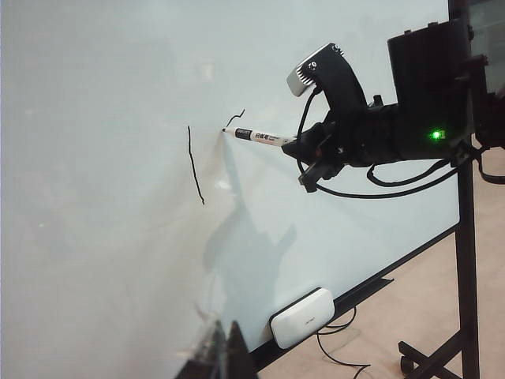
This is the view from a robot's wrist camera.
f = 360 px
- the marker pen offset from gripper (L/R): Right by 0.4 inches.
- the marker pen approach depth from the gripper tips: 15.3 inches.
